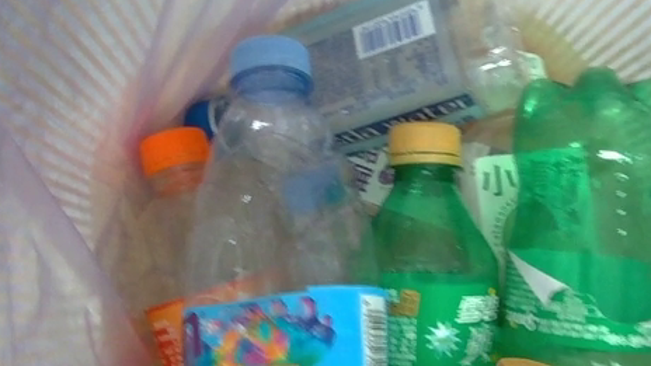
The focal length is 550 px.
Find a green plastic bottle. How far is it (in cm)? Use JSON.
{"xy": [595, 142], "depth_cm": 19.9}
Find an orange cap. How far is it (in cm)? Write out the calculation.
Position in the image: (174, 147)
Edges: (168, 129), (177, 165)
Size in pixels = sqrt((177 - 168)^2 + (165 - 129)^2) = 37 px
Actual size ≈ 1.5 cm
Distance = focal length * actual size / size in pixels = 550 * 1.5 / 37 = 22.3 cm
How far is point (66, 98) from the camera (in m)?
0.174
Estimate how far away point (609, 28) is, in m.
0.224
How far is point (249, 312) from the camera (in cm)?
16.6
